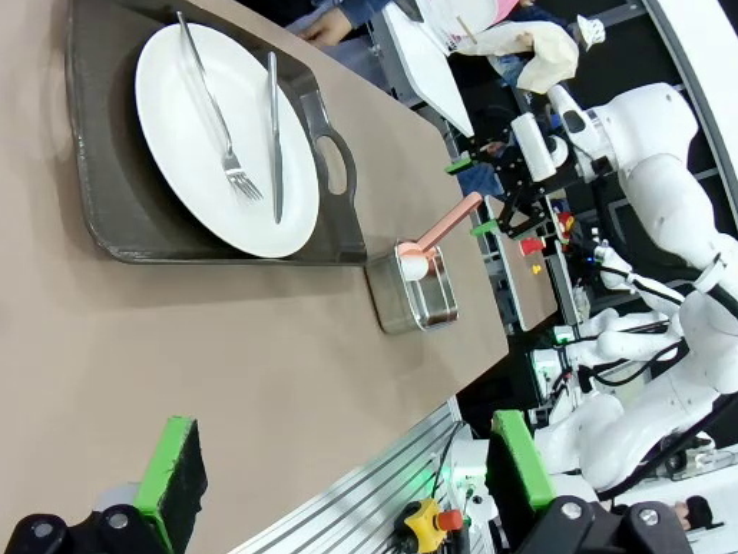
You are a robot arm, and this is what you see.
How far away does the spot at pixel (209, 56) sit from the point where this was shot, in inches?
19.0 in
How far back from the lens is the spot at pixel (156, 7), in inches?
16.9 in
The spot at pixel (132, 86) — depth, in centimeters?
39.8 cm
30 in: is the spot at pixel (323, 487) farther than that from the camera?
no
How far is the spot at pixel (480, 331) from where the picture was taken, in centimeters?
106.6 cm
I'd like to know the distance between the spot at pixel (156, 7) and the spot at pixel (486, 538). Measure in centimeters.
128.6 cm
